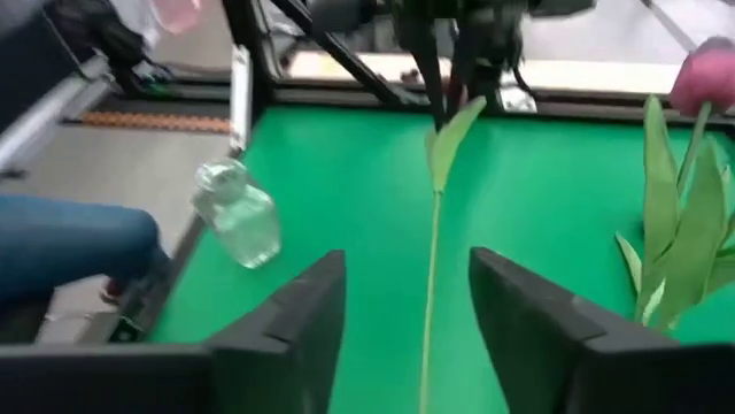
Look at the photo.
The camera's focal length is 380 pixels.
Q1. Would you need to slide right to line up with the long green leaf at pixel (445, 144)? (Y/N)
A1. Y

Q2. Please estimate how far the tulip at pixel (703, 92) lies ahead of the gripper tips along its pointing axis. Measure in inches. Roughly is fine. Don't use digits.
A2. five inches

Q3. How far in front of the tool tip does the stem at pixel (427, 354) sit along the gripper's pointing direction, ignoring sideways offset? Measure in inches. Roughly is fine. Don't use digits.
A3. seven inches

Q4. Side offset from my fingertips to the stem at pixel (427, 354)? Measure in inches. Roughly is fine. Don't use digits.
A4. right by two inches

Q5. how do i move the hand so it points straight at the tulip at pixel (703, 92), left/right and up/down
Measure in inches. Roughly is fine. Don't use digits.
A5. right by seven inches / up by two inches

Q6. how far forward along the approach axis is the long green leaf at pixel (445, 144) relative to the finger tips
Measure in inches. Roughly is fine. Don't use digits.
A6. seven inches

